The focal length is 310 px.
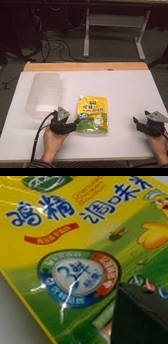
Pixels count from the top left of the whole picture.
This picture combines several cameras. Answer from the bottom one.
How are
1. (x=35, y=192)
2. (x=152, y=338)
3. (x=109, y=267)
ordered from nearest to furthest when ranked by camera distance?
(x=152, y=338) < (x=109, y=267) < (x=35, y=192)

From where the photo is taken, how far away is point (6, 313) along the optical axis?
15.8 centimetres

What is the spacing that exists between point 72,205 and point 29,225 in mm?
37

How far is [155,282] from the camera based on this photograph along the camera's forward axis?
0.497 ft

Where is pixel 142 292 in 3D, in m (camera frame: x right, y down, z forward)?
(0.016, 0.010, 0.096)

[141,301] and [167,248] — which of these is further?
[167,248]

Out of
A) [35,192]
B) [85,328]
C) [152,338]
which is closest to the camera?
[152,338]

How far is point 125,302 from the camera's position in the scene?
94mm

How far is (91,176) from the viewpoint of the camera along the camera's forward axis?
224mm

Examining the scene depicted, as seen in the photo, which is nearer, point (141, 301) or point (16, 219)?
point (141, 301)

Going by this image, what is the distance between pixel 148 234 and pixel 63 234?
45mm

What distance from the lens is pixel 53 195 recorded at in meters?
0.211

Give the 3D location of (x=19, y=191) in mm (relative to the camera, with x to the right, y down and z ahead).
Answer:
(-42, -45, 202)

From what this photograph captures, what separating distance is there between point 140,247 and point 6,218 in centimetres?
7.5

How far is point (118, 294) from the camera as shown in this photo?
0.098m

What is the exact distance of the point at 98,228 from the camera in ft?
0.621

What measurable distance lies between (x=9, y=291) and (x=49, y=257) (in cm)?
2.9

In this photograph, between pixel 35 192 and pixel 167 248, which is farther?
pixel 35 192

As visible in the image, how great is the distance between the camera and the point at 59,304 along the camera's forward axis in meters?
0.148

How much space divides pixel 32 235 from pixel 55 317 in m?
0.056

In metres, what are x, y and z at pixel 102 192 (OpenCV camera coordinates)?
(0.010, -0.043, 0.213)

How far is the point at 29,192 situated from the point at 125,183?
0.062m

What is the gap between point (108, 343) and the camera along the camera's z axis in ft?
0.438
